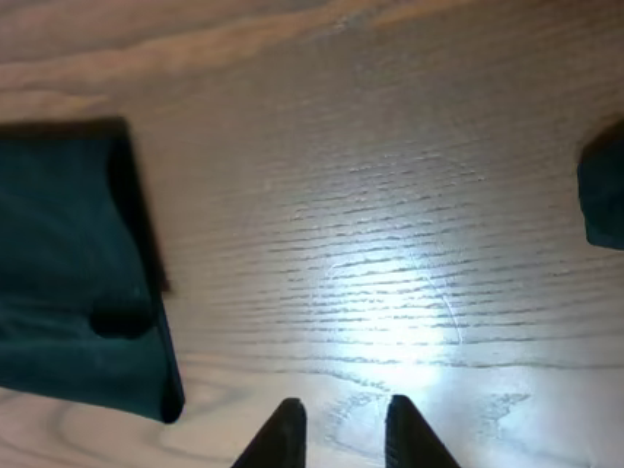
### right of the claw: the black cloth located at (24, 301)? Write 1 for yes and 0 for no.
0

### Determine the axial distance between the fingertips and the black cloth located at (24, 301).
7.3 in.

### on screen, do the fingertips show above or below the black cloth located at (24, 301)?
Below.

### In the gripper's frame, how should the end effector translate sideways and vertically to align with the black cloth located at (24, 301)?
Left by 8.0 in, down by 2.9 in.

